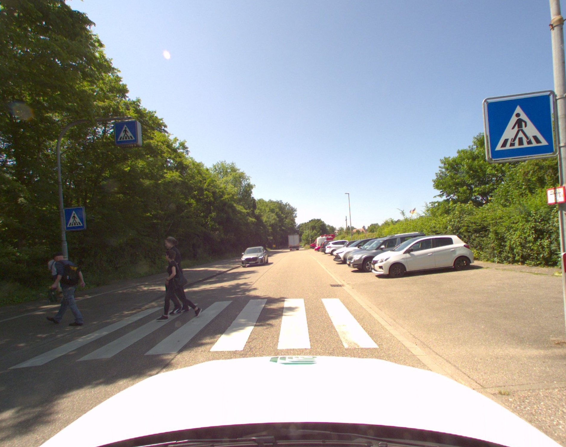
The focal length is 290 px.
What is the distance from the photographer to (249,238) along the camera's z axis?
59866mm

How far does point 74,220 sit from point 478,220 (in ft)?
54.0

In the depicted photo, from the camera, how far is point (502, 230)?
37.3 ft

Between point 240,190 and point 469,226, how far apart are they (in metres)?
53.7

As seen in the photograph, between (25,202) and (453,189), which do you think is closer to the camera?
(25,202)

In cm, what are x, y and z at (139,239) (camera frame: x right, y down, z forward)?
(-1180, 134, 2415)

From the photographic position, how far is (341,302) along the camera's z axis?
738 centimetres

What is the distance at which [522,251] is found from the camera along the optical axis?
10.3 metres

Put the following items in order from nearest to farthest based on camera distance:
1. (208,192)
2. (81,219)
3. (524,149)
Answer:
(524,149)
(81,219)
(208,192)

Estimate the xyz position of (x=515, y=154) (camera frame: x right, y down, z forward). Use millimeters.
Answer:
(2947, -855, 3678)

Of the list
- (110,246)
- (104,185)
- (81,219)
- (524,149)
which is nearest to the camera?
(524,149)

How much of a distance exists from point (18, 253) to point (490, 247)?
18339 mm

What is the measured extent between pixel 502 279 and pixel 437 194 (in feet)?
75.2

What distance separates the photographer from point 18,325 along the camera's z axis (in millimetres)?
6829

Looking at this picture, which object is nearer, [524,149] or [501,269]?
[524,149]

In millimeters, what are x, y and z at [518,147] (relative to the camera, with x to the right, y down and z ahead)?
(2988, -941, 3699)

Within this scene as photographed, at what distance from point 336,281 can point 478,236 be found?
723 cm

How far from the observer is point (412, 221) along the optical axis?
22596mm

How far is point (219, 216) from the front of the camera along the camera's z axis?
3677 centimetres

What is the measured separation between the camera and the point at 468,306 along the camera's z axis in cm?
585

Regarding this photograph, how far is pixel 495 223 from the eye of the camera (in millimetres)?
12210

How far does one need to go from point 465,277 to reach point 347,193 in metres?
34.2

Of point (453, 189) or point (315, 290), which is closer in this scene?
point (315, 290)
